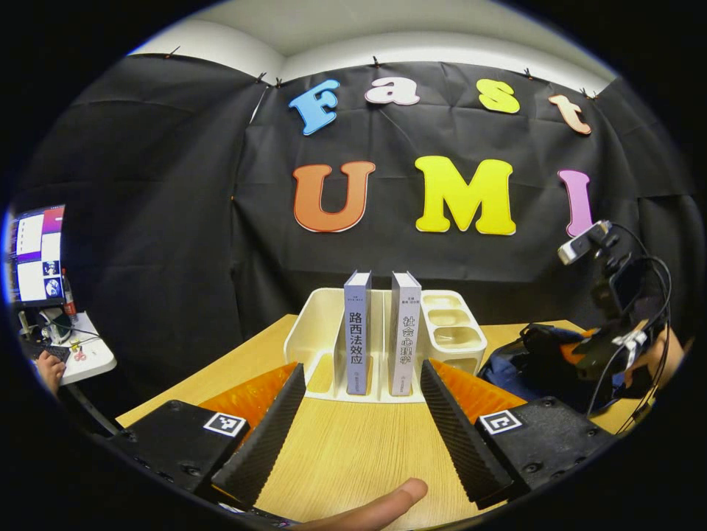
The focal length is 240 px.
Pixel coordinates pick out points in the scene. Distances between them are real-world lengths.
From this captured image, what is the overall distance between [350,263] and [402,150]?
49.4 centimetres

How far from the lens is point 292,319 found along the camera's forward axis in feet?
2.448

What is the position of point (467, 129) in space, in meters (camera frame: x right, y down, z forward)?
(0.411, -0.571, 0.643)

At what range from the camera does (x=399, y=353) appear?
341 millimetres

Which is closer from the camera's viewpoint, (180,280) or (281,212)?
(180,280)

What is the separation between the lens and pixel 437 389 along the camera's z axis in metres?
0.105

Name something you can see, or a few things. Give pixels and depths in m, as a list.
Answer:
- cream plastic bookshelf [315, 339]: 0.522 m

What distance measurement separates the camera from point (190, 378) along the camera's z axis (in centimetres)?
33.9

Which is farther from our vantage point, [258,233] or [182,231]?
[258,233]

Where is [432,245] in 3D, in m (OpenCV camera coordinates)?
(0.251, -0.071, 0.708)

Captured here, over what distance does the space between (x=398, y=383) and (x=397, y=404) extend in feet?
0.147

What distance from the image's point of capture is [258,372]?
41.9 centimetres

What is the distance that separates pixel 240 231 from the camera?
81.5 centimetres

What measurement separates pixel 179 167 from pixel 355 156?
0.648m

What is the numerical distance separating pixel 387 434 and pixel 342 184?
79.9 cm

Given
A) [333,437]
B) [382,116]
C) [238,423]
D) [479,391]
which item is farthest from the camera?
[382,116]

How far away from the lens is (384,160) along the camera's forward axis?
74.4 cm

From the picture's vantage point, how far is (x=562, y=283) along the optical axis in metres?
0.573
